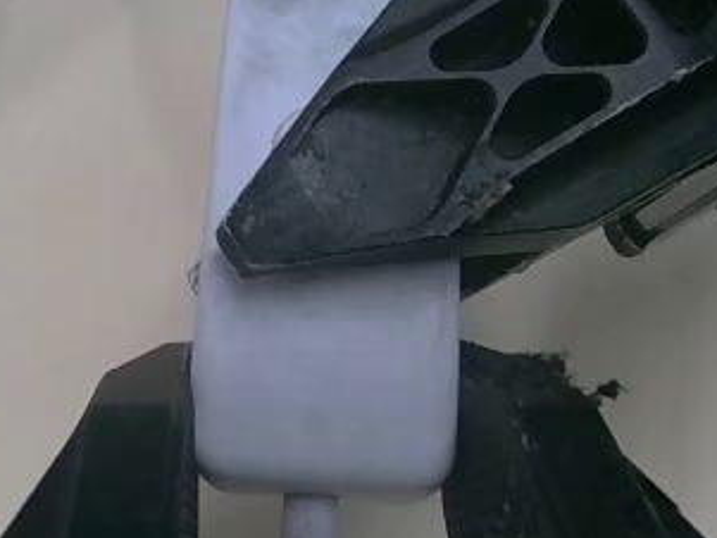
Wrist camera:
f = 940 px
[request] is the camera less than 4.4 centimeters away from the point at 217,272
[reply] No
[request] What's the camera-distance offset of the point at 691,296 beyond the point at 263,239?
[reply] ~19.3 centimeters
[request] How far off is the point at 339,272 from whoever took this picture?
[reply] ~8.3 centimeters
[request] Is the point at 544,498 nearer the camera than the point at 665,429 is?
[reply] Yes
